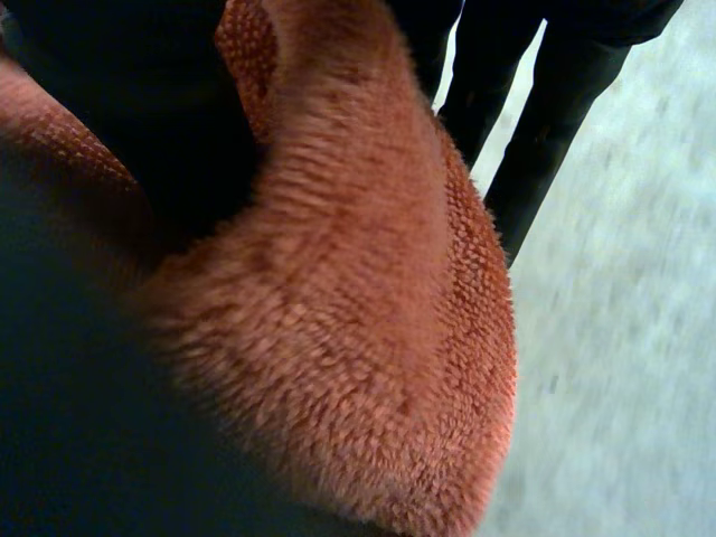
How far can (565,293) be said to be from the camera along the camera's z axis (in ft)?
1.714
